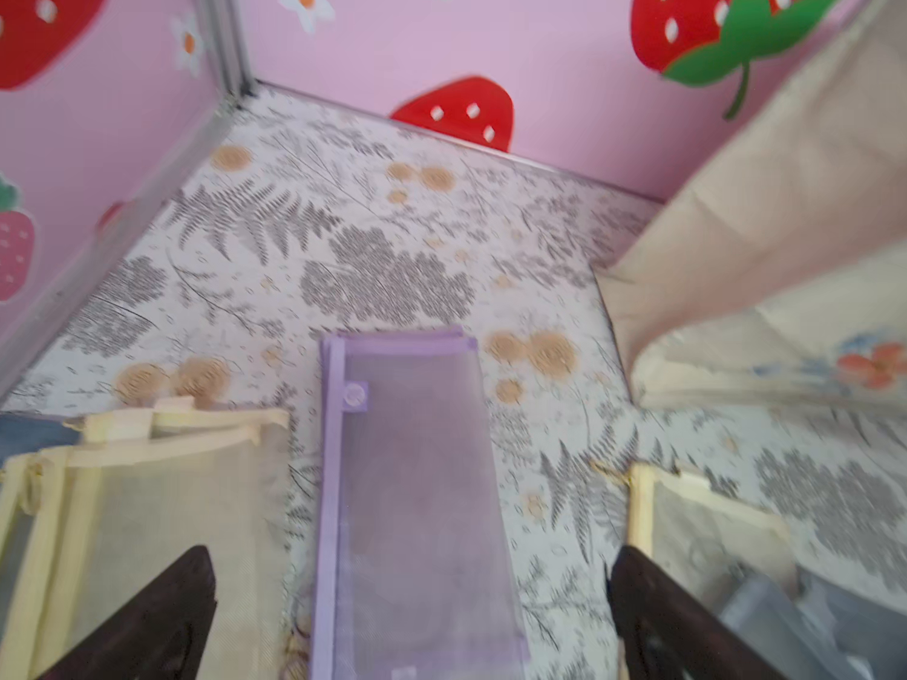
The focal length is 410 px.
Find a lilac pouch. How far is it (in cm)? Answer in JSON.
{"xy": [417, 608], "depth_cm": 23.9}
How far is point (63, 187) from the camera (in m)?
0.367
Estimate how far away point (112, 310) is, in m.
0.316
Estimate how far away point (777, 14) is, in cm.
34.4
